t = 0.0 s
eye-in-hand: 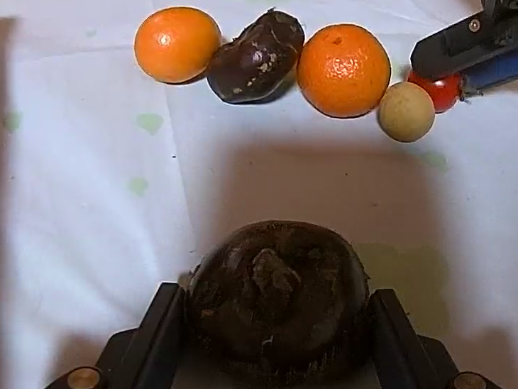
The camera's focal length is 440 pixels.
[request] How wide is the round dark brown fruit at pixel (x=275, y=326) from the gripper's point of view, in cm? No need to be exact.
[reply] 5 cm
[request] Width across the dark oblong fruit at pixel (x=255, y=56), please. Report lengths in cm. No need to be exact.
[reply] 3 cm
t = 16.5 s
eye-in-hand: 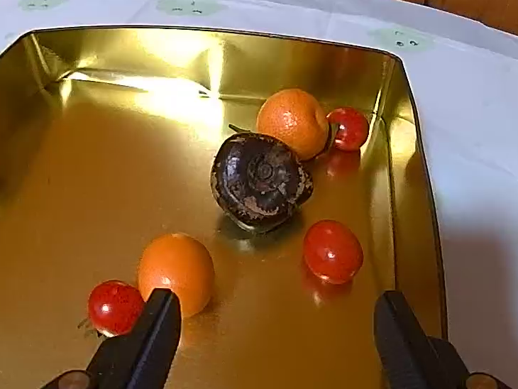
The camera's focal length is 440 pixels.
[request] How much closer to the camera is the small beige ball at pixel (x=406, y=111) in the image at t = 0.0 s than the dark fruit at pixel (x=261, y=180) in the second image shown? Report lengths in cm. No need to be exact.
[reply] 5 cm
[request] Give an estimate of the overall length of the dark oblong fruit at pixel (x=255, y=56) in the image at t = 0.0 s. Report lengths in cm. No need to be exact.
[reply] 5 cm
